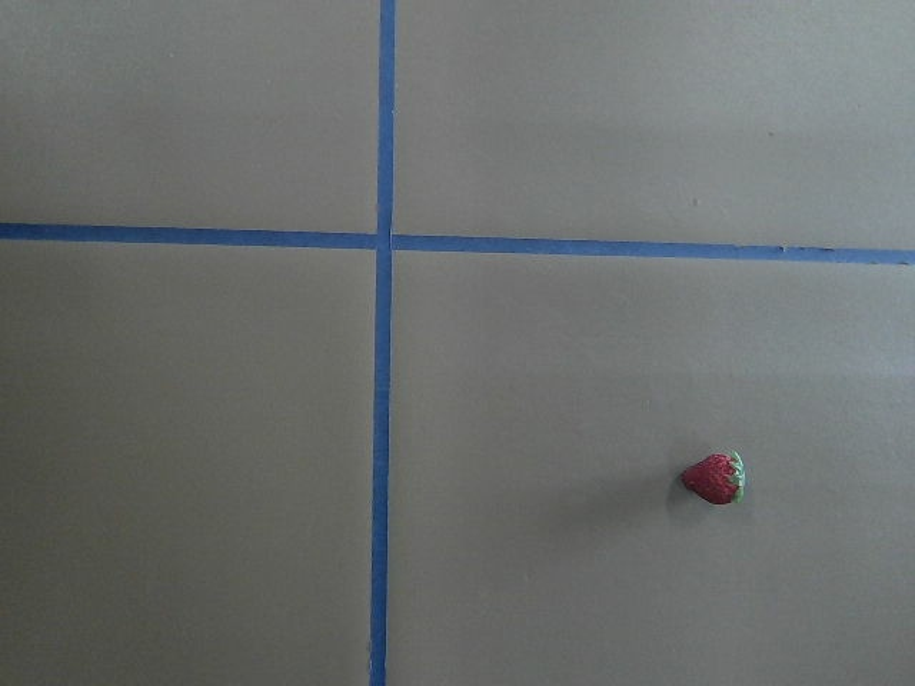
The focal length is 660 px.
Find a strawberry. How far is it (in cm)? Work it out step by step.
Position in the image: (716, 479)
Endpoints: (687, 487), (744, 472)
Apparent size = sqrt((744 - 687)^2 + (487 - 472)^2) = 59 px
True size ≈ 3.5 cm
Depth = focal length * true size / apparent size = 660 * 3.5 / 59 = 39.2 cm
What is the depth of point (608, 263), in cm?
43.7
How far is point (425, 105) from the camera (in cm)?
43.0
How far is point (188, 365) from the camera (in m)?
0.410
